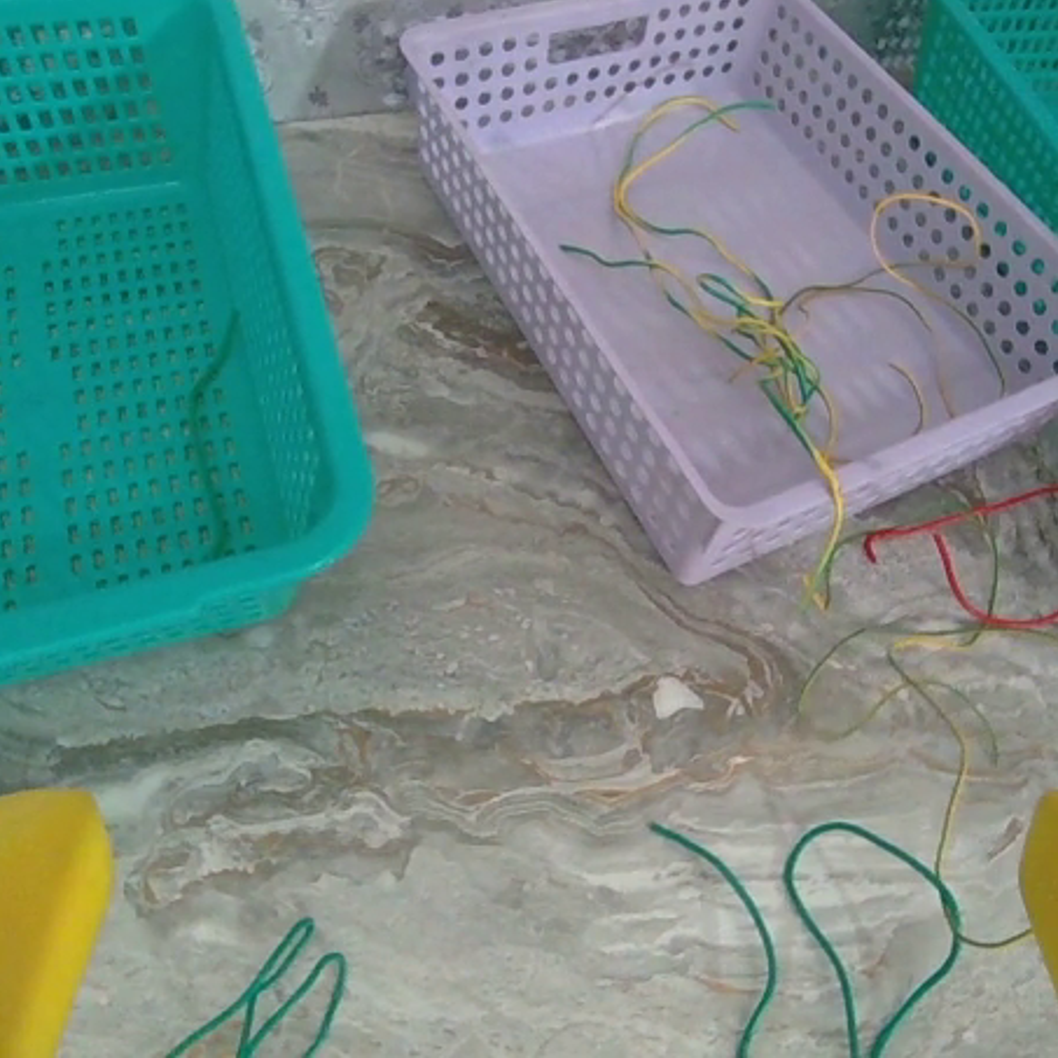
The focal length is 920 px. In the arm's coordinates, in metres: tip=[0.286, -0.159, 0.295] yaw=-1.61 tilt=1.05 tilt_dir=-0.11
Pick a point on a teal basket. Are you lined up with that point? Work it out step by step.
Teal basket: pixel (80, 449)
Where the gripper would land if it went straight down: (471, 1035)
Gap right in the image: about -0.194 m
Gap up in the image: about 0.234 m
Image right, in the arm's axes = (cos(yaw), sin(yaw)) = (cos(-1.61), sin(-1.61)) = (-0.039, -0.999)
Image up, in the arm's axes = (-sin(yaw), cos(yaw)) = (0.999, -0.039)
Move = gap right * image right + gap up * image up = -0.194 * (-0.039, -0.999) + 0.234 * (0.999, -0.039) = (0.241, 0.185) m
Goal = tip + move = (0.286, -0.159) + (0.241, 0.185) = (0.527, 0.026) m
Length of the move = sqrt(0.241^2 + 0.185^2) = 0.304 m
Lined up (within 0.02 m)? 0.304 >= 0.02, so no
